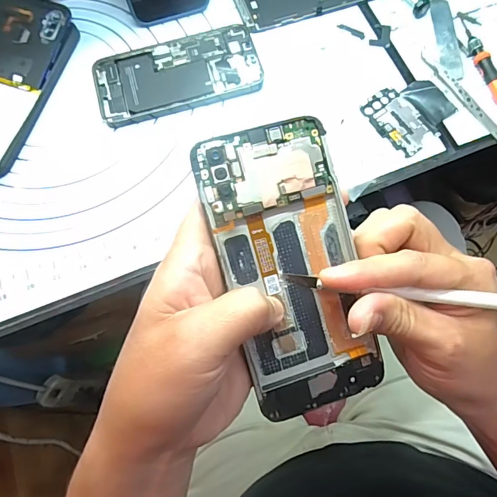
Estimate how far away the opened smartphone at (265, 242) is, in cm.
22.0
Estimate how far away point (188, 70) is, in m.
0.359
